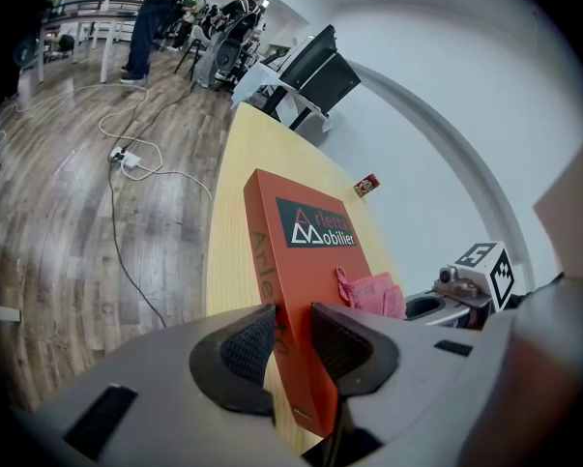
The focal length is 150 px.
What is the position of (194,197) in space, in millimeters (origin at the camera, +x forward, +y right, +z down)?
(858, -646, -238)

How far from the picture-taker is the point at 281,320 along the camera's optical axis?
96 mm

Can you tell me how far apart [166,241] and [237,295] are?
2.751ft

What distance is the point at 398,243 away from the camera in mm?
924

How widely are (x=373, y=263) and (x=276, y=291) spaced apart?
0.309 metres

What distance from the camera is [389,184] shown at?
3.276ft

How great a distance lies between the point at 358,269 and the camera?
18.4cm

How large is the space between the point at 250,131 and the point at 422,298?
1.281 feet

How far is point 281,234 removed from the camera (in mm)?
121

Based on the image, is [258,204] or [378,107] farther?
[378,107]

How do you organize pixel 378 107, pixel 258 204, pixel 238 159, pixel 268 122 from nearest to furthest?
pixel 258 204 < pixel 238 159 < pixel 268 122 < pixel 378 107

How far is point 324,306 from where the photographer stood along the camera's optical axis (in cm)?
9.4

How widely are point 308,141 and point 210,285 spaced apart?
78.49 inches

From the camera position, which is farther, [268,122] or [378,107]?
[378,107]

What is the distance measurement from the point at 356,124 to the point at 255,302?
174.2 centimetres

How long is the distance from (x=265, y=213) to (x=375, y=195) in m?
1.224

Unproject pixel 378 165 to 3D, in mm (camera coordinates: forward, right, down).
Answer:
(1061, 736, -573)

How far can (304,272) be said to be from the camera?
0.119m

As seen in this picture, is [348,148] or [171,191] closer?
[171,191]

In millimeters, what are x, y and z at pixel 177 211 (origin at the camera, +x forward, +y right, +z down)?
(749, -690, -133)

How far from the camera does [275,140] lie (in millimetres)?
281

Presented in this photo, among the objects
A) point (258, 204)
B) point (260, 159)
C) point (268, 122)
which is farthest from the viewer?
point (268, 122)

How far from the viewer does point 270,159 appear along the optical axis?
9.28 inches
